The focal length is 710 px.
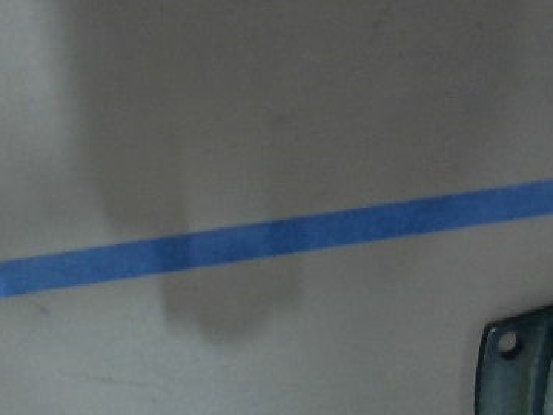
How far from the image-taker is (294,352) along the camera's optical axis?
198mm

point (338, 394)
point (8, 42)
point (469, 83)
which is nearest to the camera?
point (8, 42)

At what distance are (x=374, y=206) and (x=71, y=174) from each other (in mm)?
77

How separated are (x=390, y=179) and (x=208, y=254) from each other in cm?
5.0

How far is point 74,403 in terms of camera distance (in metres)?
0.191

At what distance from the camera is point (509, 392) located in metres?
0.209

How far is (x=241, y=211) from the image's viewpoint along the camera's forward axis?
0.182m

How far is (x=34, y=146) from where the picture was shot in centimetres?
16.7

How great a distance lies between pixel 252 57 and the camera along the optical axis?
17.0 cm

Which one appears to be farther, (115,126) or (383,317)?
(383,317)

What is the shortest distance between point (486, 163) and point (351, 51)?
47 millimetres

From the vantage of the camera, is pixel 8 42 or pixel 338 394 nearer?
pixel 8 42

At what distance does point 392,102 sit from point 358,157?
15 mm

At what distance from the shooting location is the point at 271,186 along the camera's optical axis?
181 millimetres

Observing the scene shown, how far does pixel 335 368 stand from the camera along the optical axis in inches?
7.97

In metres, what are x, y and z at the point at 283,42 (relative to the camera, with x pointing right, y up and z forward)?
(0.001, 0.038, 0.171)

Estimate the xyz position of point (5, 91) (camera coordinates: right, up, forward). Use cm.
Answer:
(-6.2, 2.7, 16.1)

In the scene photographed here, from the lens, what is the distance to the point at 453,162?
0.189 m

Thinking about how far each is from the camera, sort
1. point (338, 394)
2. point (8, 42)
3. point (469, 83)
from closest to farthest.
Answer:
point (8, 42), point (469, 83), point (338, 394)

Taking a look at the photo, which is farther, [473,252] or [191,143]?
[473,252]

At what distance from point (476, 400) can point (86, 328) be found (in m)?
0.116

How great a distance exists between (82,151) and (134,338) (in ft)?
0.174

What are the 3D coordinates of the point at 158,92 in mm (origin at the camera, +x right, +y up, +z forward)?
(-28, 27, 169)
